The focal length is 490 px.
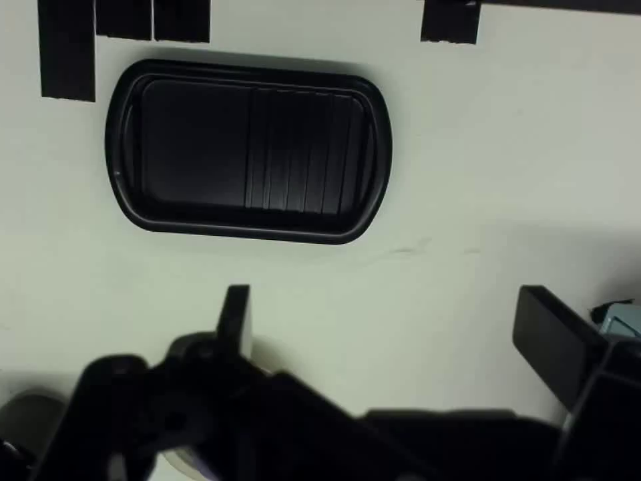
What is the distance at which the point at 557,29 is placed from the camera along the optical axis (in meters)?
0.446

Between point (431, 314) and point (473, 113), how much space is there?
20.7cm

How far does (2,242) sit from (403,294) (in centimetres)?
41.2

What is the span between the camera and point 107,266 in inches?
19.15

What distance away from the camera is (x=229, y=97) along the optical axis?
1.431ft

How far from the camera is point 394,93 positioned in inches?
17.83

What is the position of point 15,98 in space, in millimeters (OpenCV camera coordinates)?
(-279, -130, 430)

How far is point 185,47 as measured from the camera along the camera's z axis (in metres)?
0.428

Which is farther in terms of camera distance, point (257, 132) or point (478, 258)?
point (478, 258)

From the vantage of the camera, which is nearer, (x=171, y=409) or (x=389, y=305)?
(x=171, y=409)

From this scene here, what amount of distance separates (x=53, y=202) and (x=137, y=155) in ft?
0.334

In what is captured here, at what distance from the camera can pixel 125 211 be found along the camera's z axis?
0.447 m

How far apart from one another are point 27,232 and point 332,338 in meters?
0.330

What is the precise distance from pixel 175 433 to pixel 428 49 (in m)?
0.414

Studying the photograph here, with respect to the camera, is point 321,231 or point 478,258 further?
point 478,258

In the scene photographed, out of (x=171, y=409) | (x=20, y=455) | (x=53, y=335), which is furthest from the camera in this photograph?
(x=53, y=335)

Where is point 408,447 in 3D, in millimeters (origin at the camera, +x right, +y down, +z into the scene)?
(16, 37, 89)

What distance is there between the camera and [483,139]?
0.471 metres

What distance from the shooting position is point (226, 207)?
0.467 meters

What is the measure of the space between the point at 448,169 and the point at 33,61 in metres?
0.393

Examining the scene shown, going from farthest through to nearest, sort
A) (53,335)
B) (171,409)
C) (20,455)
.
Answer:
1. (53,335)
2. (20,455)
3. (171,409)

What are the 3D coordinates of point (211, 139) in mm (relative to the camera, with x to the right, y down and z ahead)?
(-100, -93, 446)

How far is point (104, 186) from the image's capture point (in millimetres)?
461
